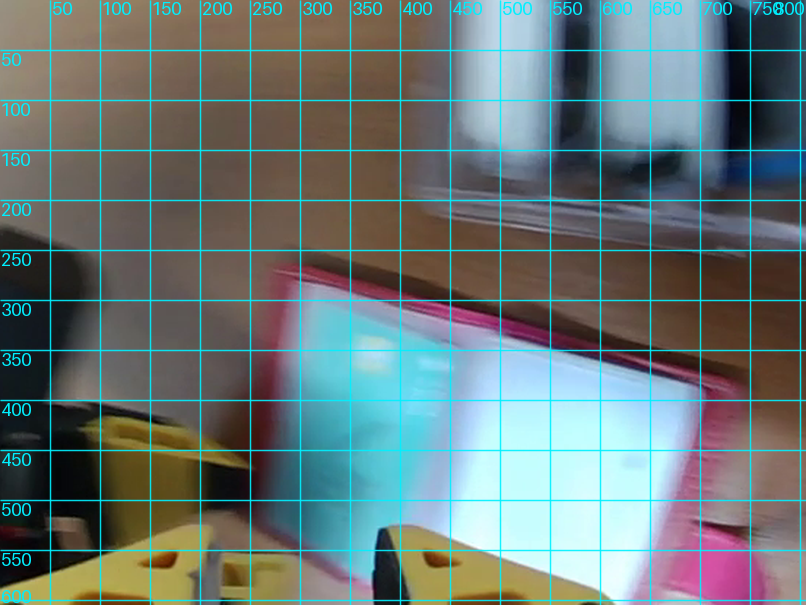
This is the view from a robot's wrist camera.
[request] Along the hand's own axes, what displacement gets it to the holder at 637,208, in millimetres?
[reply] 82 right, then 21 up, then 77 forward
